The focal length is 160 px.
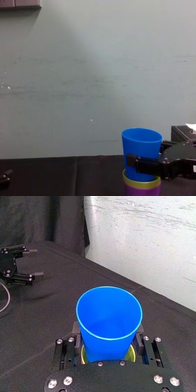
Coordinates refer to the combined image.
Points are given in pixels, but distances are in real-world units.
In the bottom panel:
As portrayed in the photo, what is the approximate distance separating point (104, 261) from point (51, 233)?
1.115ft

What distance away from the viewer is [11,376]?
25.0 cm

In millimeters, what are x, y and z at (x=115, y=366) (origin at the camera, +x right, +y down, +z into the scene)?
(13, 56, 123)

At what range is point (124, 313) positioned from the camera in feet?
0.594

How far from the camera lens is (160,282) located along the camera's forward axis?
2.461ft

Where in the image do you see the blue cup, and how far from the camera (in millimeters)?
(109, 320), 197 millimeters

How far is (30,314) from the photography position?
0.367 meters

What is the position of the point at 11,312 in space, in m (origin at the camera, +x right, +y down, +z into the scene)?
(-0.202, 0.042, 0.371)

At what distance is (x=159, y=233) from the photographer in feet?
2.185

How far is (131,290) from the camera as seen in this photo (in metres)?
0.469

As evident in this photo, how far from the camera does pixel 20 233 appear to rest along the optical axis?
73.6cm

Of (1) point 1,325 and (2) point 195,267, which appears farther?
(2) point 195,267

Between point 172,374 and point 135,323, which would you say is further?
point 135,323

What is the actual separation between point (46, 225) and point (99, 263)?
1.251ft

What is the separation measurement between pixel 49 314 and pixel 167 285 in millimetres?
561

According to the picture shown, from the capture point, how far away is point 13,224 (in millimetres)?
697

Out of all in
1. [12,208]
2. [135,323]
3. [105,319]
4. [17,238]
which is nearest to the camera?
[135,323]

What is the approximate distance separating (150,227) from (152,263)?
0.154 metres

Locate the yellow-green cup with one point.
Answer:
(132, 352)
